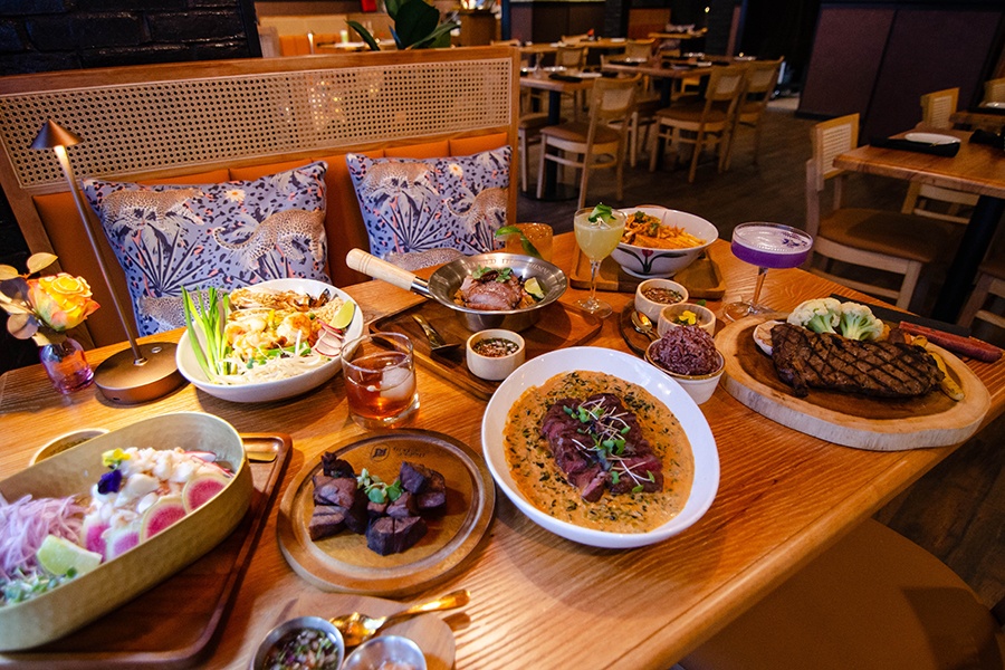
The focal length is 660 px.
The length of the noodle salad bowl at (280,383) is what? 21.5 cm
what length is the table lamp 36.8 cm
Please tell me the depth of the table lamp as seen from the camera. 85.4 cm
